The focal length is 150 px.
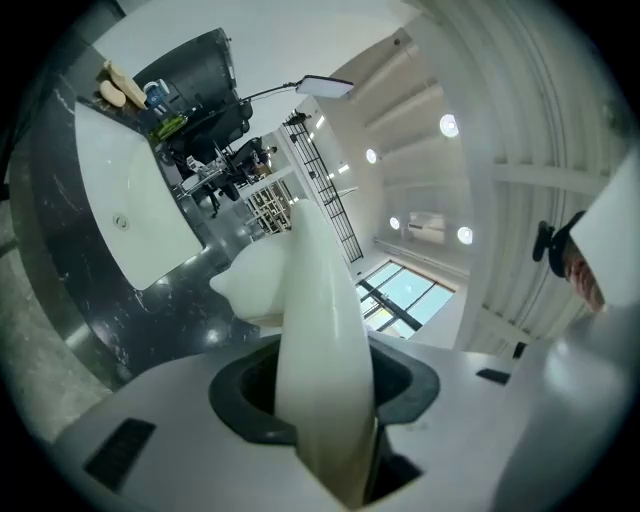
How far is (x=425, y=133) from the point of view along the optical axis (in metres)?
3.271

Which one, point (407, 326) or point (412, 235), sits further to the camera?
point (412, 235)

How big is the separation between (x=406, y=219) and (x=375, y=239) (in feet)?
5.956

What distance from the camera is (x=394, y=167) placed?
491.9cm

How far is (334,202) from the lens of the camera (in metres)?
6.056

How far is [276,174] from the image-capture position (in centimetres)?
484.3

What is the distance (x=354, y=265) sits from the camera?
22.786ft

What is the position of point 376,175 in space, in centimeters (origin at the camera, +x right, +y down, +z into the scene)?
(224.0, -338.5, 563.8)

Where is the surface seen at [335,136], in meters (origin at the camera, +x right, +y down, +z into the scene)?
(0.490, -4.595, 4.849)

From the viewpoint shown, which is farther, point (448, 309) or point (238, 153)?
point (448, 309)

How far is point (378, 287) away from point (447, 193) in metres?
4.120

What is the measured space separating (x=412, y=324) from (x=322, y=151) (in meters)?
6.933

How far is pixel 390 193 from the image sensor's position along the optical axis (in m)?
5.683

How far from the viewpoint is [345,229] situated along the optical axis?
257.48 inches

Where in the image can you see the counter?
[120,309]

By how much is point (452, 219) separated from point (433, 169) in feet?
5.538

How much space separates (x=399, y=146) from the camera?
4291 mm

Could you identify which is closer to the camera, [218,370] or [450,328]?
[218,370]
